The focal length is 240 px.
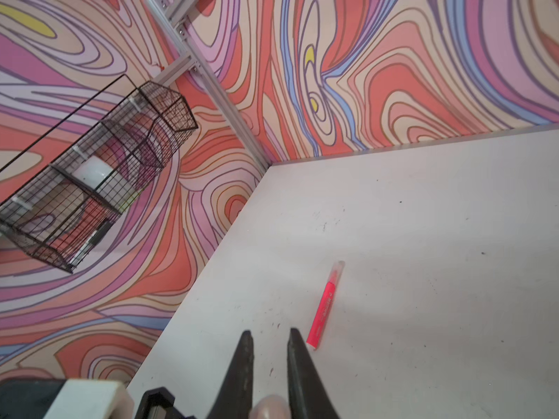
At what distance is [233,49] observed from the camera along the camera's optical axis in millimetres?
592

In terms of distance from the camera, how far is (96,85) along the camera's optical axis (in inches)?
19.39

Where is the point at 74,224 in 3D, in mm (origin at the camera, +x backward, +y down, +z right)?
(-460, 29, -420)

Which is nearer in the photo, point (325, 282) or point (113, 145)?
point (325, 282)

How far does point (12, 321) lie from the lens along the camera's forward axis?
0.420m

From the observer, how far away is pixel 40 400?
83 mm

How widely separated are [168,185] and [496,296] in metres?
0.666

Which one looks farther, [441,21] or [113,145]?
[113,145]

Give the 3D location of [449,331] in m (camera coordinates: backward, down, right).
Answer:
(-0.288, 0.135, 0.201)

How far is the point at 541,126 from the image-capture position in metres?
0.397

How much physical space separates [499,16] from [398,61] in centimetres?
13.3

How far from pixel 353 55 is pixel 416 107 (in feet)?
0.530

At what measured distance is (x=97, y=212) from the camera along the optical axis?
0.487 metres

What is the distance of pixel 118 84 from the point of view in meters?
0.522

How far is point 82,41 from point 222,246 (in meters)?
0.529

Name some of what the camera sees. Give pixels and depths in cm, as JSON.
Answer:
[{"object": "capped pink pen", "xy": [324, 308], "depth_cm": 37.7}]

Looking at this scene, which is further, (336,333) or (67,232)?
(67,232)

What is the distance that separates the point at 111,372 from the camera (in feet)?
1.758
